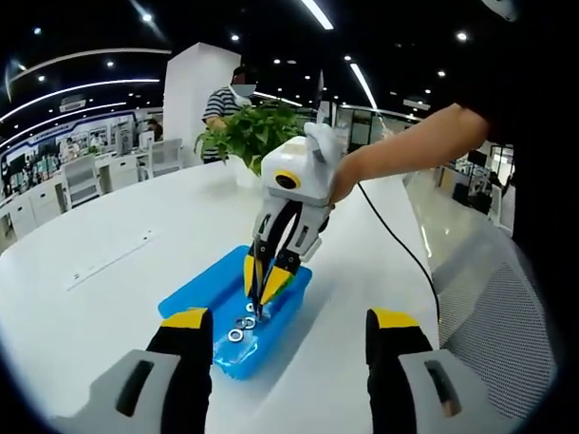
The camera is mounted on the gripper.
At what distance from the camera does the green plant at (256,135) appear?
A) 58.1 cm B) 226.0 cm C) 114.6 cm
A
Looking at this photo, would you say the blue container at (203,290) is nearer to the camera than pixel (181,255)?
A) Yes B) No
A
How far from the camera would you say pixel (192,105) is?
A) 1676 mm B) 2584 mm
B
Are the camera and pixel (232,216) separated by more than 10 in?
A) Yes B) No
A
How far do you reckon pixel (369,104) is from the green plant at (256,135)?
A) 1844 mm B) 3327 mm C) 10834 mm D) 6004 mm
D
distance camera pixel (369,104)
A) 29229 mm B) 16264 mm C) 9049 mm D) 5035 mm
D
